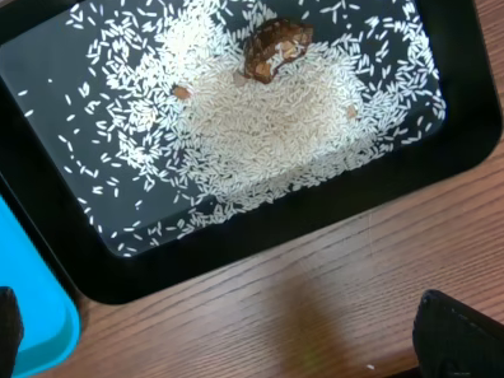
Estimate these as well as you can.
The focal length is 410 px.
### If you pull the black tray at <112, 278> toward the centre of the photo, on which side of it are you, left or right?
Right.

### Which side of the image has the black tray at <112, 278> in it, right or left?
Left.

